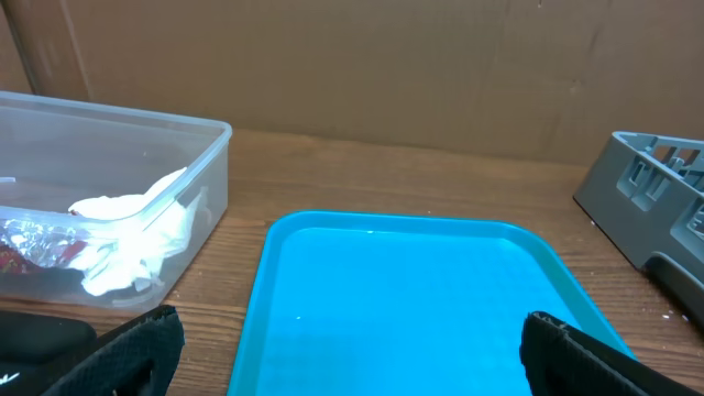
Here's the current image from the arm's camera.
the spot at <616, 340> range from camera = 29.0 cm
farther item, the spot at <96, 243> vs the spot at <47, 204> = the spot at <47, 204>
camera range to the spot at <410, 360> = 27.1 cm
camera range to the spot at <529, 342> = 9.2 cm
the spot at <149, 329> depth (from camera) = 8.0 cm
